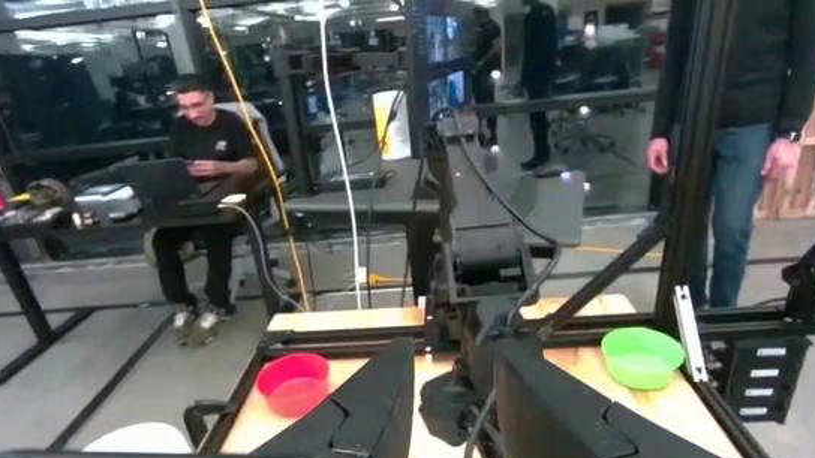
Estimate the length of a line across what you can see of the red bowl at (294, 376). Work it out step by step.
Actual size ≈ 11.8 cm
Edge pixels: (256, 385), (327, 385)
Size in the image = 327 - 256 = 71 px
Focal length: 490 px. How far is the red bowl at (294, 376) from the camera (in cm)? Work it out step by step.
Distance = focal length × actual size / size in the image = 490 × 11.8 / 71 = 81.4 cm
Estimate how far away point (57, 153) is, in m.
3.528
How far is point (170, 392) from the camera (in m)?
2.267
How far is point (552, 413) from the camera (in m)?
0.072
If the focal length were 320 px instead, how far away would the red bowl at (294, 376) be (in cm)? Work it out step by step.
Distance = focal length × actual size / size in the image = 320 × 11.8 / 71 = 53.2 cm
